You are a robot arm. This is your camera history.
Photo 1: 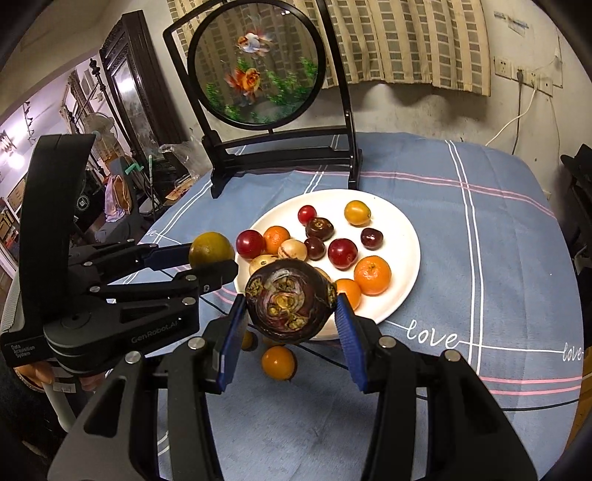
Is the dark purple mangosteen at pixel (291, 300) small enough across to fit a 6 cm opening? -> Yep.
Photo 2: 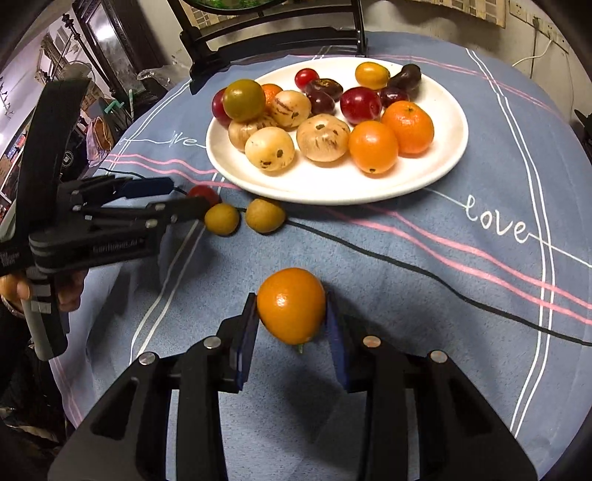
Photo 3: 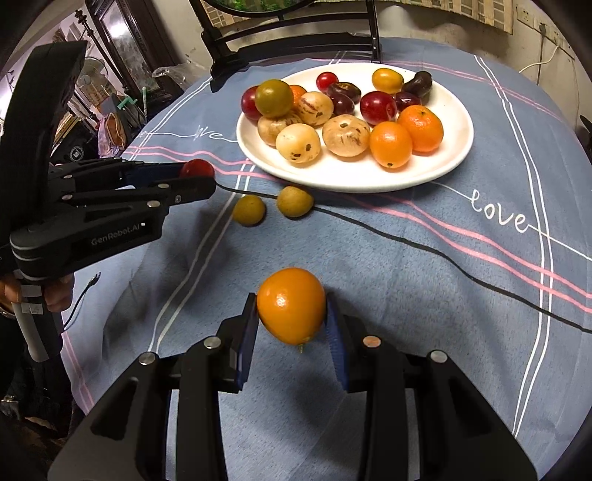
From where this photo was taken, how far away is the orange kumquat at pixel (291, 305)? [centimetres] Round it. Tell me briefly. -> 10 cm or so.
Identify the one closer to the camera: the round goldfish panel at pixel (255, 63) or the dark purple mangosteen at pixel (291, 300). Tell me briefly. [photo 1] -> The closer one is the dark purple mangosteen.
